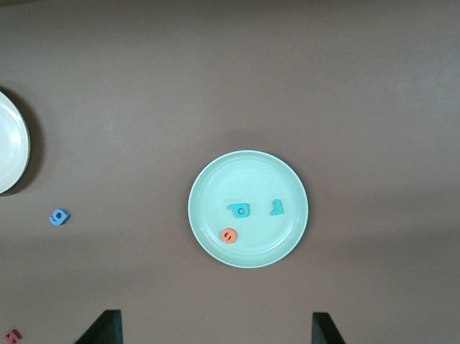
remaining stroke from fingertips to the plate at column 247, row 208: 0.393 m
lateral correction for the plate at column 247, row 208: right by 0.026 m
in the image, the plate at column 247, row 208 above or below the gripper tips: above
